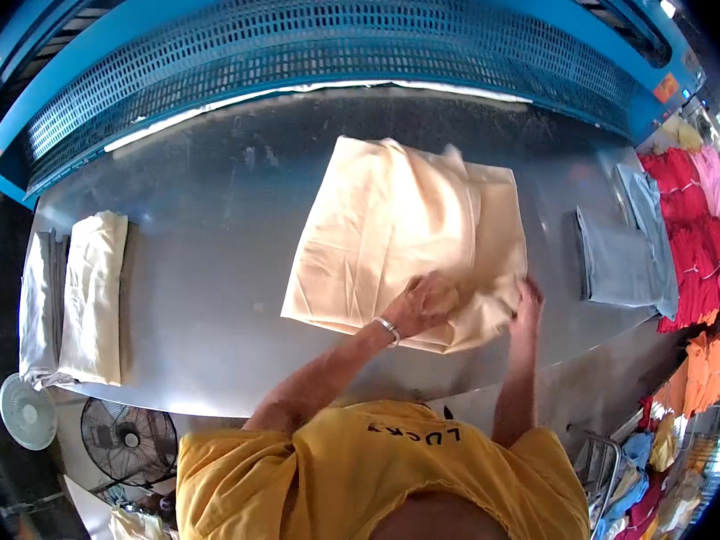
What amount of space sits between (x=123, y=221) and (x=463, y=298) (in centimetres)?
86.0

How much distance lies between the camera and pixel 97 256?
46.3 cm

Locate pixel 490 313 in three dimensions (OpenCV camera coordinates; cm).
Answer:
(23.0, 7.6, 44.7)

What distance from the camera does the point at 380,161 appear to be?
492 millimetres

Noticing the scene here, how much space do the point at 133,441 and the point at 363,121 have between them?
5.406 ft

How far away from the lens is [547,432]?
259mm

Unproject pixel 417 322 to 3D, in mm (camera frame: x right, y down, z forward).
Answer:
(91, 82, 426)

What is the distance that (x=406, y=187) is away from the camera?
1.629 ft

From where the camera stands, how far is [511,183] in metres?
0.62

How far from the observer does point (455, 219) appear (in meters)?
0.51

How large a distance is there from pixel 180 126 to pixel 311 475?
3.051 ft

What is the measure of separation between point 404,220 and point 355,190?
109 millimetres

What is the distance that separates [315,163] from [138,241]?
0.50m

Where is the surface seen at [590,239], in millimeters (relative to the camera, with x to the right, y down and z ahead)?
(672, -92, 596)

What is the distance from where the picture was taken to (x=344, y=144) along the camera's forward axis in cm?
56.2

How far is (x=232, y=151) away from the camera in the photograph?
24.48 inches

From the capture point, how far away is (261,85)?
2.031ft

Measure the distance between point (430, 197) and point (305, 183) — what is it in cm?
27.8
